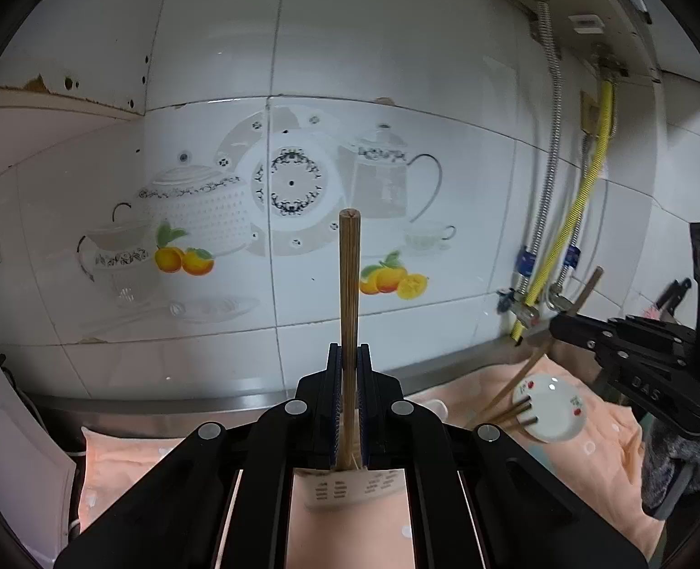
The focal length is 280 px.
How far back from the lens is the spot at pixel (483, 298) (centimeters)? No need to be exact.
=> 42 cm.
Which is farther away in this picture, the spot at pixel (412, 281) or the spot at pixel (235, 134)?
=> The spot at pixel (412, 281) is the more distant one.
Would the spot at pixel (181, 85) be farther from the viewpoint than the spot at pixel (269, 357)? Reply YES or NO.
=> NO
I want to know how far the spot at pixel (496, 124) is from the camera. [centimeters] No need to be exact.
=> Roughly 29 cm.
What's the camera depth reading for the spot at pixel (238, 224) (centimeters)? No need to be exact.
=> It's about 25 cm away.
